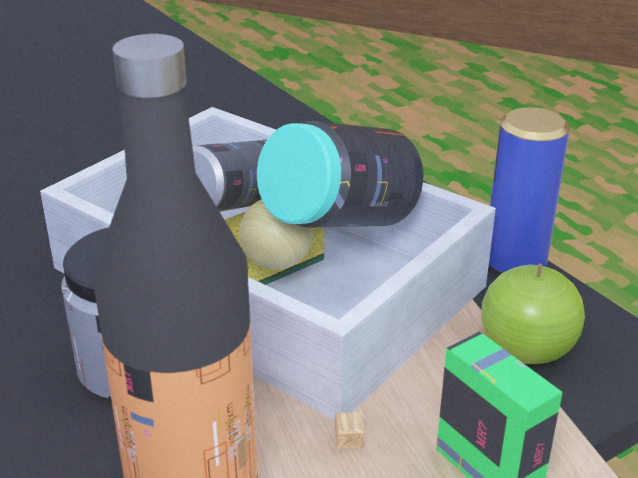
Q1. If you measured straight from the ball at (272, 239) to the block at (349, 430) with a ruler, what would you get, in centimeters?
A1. 16.4 centimetres

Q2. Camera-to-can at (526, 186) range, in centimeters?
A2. 72.7 centimetres

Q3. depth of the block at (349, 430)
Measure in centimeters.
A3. 60.6 centimetres

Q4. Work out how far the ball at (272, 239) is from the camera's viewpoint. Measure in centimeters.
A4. 69.8 centimetres

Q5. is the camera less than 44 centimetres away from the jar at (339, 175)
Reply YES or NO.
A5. NO

